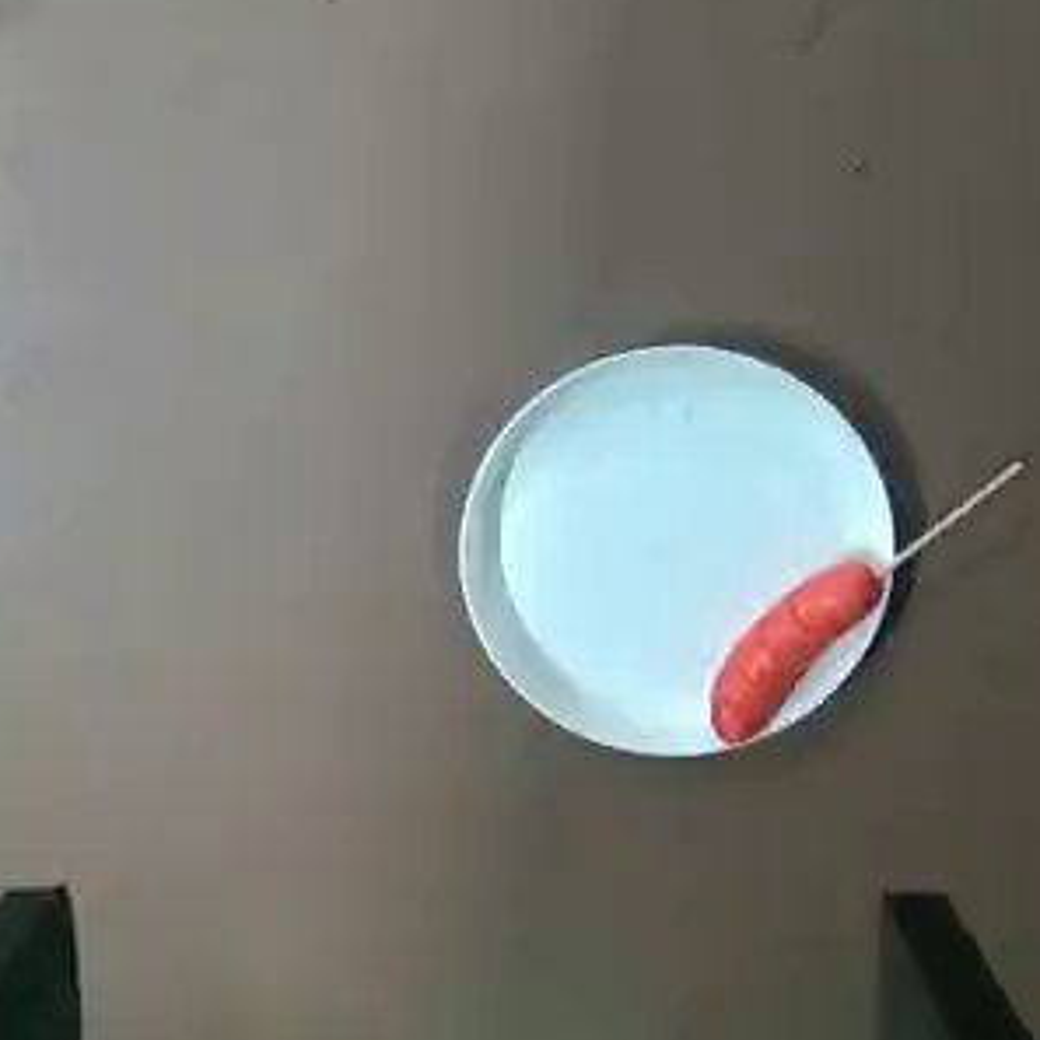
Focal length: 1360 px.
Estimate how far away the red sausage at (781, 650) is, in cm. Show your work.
Actual size: about 9.4 cm
Edge pixels: (715, 724), (863, 560)
Size in the image = sqrt((863 - 715)^2 + (724 - 560)^2) = 221 px
Distance from the camera = focal length * actual size / size in the image = 1360 * 9.4 / 221 = 57.8 cm
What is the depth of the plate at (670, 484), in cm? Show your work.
Actual size: about 18.1 cm
Edge pixels: (528, 697), (792, 375)
Size in the image = sqrt((792 - 528)^2 + (697 - 375)^2) = 416 px
Distance from the camera = focal length * actual size / size in the image = 1360 * 18.1 / 416 = 59.2 cm
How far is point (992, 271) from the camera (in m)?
0.56
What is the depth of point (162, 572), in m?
0.60
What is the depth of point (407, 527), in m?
0.59
